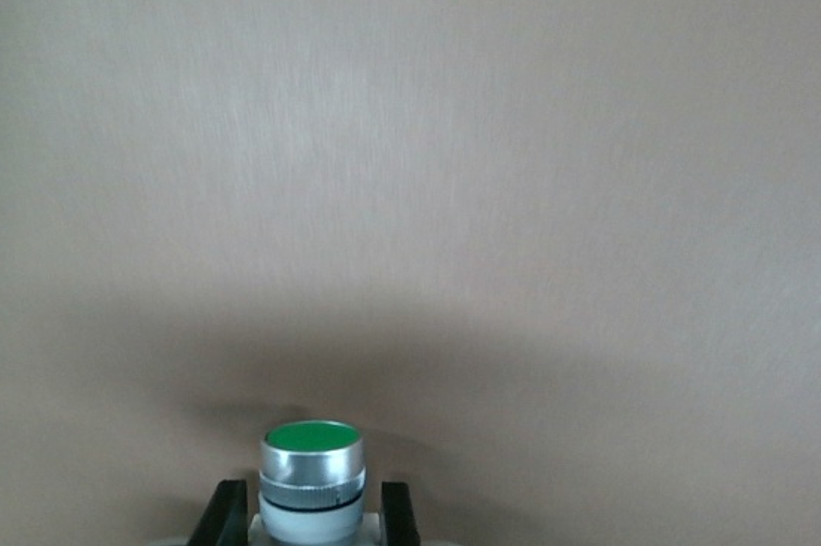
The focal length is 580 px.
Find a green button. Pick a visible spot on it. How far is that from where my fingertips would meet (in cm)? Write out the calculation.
Where the fingertips would meet: pixel (311, 516), depth ≈ 16.4 cm
Green button: pixel (311, 436), depth ≈ 15.1 cm
Forward = object depth - fingertip depth = 15.1 - 16.4 = -1.3 cm
Right of the fingertips ≈ 0.1 cm
Down from the fingertips ≈ -2.6 cm
Distance = √(forward² + right² + down²) = √((-1.3)² + 0.1² + (-2.6)²) = 2.9 cm
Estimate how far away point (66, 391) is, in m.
0.168
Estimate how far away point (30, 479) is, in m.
0.171
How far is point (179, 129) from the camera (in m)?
0.162
